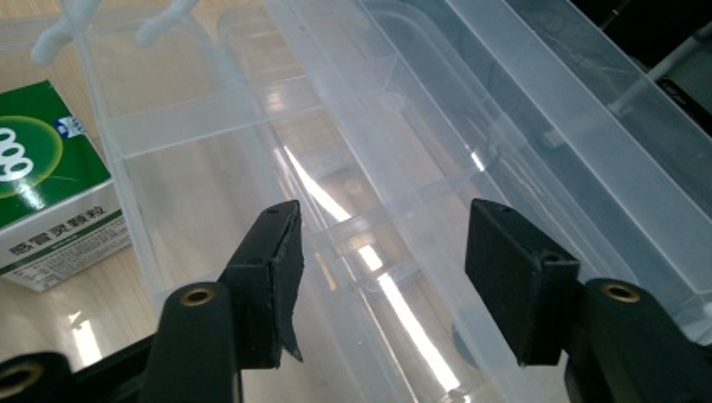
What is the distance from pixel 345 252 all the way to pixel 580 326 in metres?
0.228

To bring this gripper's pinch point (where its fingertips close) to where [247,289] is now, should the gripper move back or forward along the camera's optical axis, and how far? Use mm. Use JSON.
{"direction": "back", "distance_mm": 44}

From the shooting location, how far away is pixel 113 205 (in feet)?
0.702

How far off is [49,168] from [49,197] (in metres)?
0.018

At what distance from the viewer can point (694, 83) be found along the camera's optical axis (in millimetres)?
1265

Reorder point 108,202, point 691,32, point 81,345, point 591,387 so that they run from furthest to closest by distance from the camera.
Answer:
point 691,32, point 81,345, point 108,202, point 591,387

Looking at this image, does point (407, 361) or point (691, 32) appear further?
point (691, 32)

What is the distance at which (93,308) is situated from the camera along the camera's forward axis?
23.9 centimetres

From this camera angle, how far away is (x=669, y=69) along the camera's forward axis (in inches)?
52.00

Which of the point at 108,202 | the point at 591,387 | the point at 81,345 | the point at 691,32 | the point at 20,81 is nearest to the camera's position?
the point at 591,387

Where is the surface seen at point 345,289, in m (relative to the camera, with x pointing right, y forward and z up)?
(-0.008, 0.276, -0.067)

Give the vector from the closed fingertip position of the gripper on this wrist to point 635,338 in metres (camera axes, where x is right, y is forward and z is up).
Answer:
(0.033, -0.058, -0.014)

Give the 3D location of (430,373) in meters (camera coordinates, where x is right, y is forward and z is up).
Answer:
(0.054, 0.259, -0.123)

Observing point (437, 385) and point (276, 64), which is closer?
point (437, 385)

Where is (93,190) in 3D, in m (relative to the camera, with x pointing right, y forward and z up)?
(-0.141, 0.195, 0.006)

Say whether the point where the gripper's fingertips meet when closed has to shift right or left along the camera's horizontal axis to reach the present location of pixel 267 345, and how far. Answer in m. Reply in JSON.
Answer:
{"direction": "left", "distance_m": 0.026}

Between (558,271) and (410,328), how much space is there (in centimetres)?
22.0

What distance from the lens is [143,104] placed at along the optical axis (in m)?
0.316

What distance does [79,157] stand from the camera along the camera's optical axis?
201 mm

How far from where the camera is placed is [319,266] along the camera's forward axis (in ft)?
0.921

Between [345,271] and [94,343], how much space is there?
0.170m

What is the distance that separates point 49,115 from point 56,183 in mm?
48

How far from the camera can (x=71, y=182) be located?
0.194 metres

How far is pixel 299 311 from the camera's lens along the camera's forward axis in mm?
263

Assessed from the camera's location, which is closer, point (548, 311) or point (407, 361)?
point (548, 311)

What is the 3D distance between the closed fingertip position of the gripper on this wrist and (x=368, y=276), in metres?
0.179

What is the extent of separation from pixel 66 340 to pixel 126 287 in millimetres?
43
